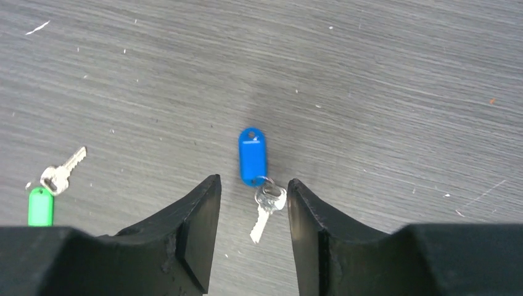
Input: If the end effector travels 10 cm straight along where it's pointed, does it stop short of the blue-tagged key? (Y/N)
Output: N
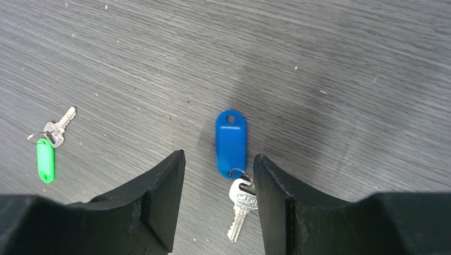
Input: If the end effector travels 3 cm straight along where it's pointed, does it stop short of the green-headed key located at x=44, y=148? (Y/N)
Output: Y
